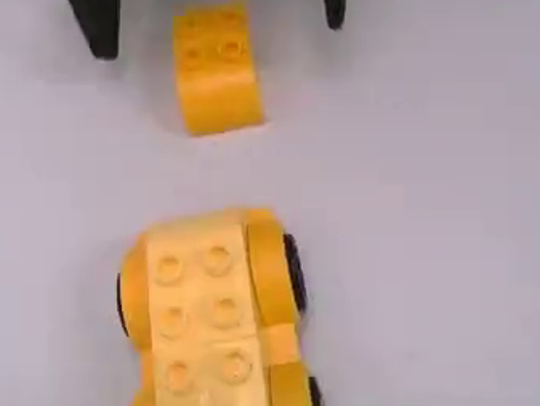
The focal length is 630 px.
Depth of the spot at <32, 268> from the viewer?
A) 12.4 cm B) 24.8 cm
B
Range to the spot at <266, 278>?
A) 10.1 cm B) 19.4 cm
B
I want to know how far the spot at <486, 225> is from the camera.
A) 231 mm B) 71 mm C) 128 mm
A
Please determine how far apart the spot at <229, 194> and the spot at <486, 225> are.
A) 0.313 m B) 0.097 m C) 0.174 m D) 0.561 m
B
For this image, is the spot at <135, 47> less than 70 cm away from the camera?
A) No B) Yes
B
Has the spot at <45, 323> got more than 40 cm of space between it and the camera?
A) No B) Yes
A
